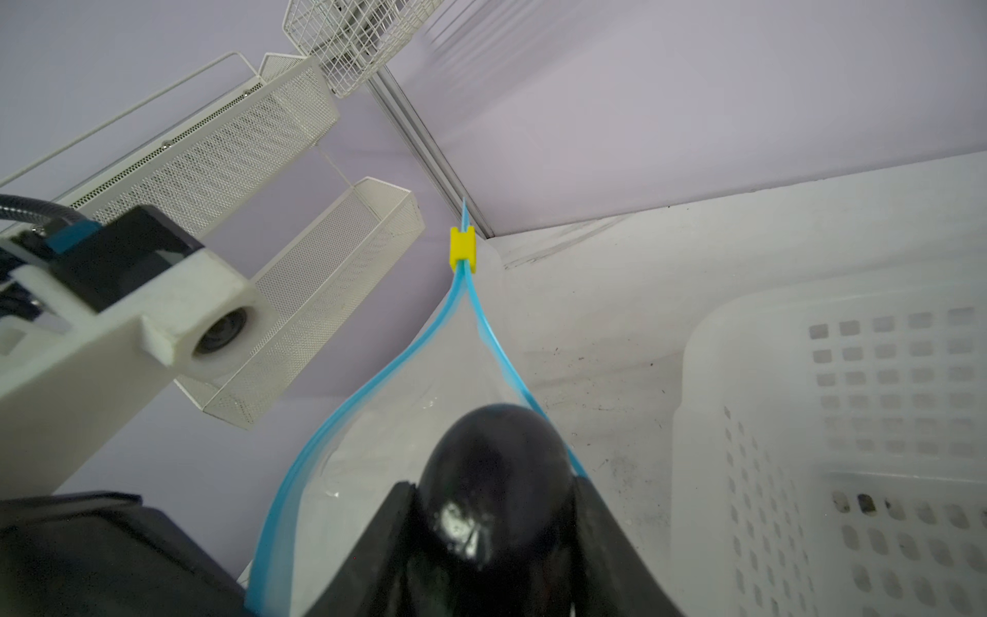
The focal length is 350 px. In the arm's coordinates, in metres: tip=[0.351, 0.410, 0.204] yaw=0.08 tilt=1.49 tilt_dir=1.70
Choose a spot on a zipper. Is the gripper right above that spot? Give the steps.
Zipper: pixel (275, 533)
Where the gripper would land: (484, 496)
Gap right in the image ≈ -0.063 m
Gap up in the image ≈ 0.000 m
Image right, in the arm's axes = (cos(yaw), sin(yaw)) = (cos(0.08), sin(0.08)) = (0.997, 0.080)
Image up, in the arm's axes = (-sin(yaw), cos(yaw)) = (-0.080, 0.997)
Move = gap right × image right + gap up × image up = -0.063 × (0.997, 0.080) + 0.000 × (-0.080, 0.997) = (-0.063, -0.005) m
Goal = tip + move = (0.351, 0.410) + (-0.063, -0.005) = (0.288, 0.405) m
Length of the move = √((-0.063)² + (-0.005)²) = 0.063 m
Lined up (within 0.02 m)? 0.063 ≥ 0.02, so no
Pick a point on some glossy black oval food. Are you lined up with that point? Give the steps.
Glossy black oval food: pixel (491, 443)
Where the gripper would land: (484, 496)
Gap right in the image ≈ 0.014 m
Gap up in the image ≈ -0.001 m
Image right, in the arm's axes = (cos(yaw), sin(yaw)) = (cos(0.08), sin(0.08)) = (0.997, 0.080)
Image up, in the arm's axes = (-sin(yaw), cos(yaw)) = (-0.080, 0.997)
Move = gap right × image right + gap up × image up = 0.014 × (0.997, 0.080) + (-0.001) × (-0.080, 0.997) = (0.014, 0.000) m
Goal = tip + move = (0.351, 0.410) + (0.014, 0.000) = (0.365, 0.410) m
Length of the move = √(0.014² + 0.000²) = 0.014 m
Lined up (within 0.02 m)? 0.014 < 0.02, so yes
